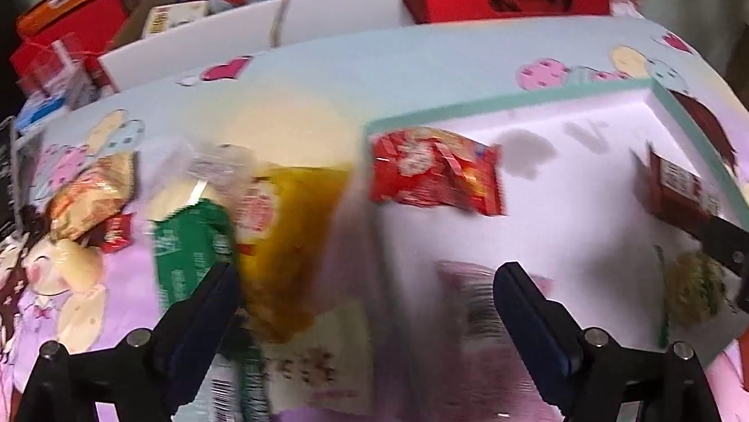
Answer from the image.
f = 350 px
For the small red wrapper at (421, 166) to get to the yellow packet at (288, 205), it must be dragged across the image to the left.
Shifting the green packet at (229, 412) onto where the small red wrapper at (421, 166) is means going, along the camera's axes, 9.3 cm to the right, 11.2 cm up and 6.6 cm forward.
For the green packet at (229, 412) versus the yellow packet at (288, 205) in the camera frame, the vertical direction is down.
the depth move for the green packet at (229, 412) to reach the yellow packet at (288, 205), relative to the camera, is farther
